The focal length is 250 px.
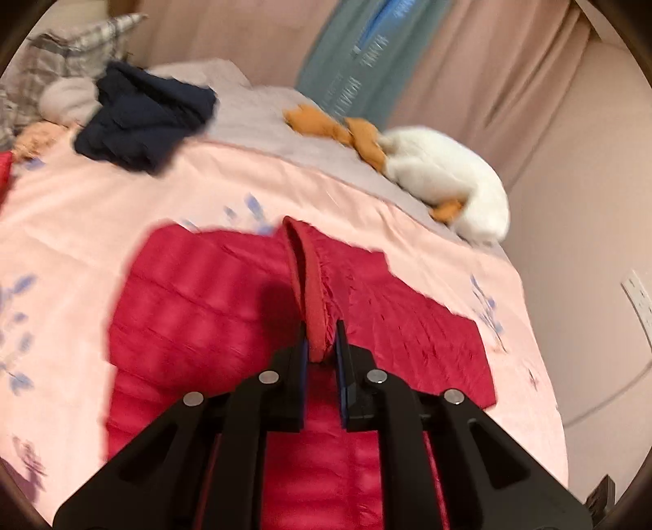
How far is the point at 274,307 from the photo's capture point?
0.825 feet

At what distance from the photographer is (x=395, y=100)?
1.006 m

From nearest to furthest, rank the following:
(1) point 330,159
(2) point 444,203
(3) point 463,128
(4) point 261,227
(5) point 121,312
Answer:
(5) point 121,312, (4) point 261,227, (1) point 330,159, (2) point 444,203, (3) point 463,128

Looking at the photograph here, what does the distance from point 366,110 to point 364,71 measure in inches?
8.27

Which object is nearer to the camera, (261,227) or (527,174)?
(261,227)

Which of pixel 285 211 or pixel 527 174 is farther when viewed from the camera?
pixel 527 174

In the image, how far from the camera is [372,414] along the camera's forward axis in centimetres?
6.5

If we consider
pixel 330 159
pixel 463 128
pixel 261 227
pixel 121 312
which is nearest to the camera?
pixel 121 312

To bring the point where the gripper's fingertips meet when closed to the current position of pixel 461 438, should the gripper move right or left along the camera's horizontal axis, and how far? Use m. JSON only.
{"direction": "right", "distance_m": 0.036}

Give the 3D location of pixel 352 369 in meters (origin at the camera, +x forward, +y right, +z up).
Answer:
(0.083, 0.010, -0.036)

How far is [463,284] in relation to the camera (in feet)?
1.895

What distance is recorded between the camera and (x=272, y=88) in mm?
951

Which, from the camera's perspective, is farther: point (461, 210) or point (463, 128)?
point (463, 128)

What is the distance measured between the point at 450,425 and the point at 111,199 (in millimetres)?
472

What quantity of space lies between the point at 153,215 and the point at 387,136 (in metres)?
0.669

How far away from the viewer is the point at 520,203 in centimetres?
108.5

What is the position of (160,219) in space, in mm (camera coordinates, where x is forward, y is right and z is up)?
(318, -246, 71)

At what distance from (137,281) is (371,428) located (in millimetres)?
230

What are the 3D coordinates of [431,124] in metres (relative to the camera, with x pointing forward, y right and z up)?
(1.053, 0.549, 0.719)

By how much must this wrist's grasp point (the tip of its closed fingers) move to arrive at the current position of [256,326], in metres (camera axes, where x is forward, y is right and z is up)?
(0.098, -0.064, -0.022)

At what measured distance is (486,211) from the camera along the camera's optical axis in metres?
0.587

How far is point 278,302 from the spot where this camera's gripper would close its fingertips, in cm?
13.5

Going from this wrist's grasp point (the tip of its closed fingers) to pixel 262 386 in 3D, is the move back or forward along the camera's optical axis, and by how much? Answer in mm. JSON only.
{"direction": "back", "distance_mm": 60}

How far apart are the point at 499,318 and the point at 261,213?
2.110 ft

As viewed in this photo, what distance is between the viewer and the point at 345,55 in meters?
0.861

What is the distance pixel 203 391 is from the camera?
17.5cm

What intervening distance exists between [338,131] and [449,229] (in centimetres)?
48.9
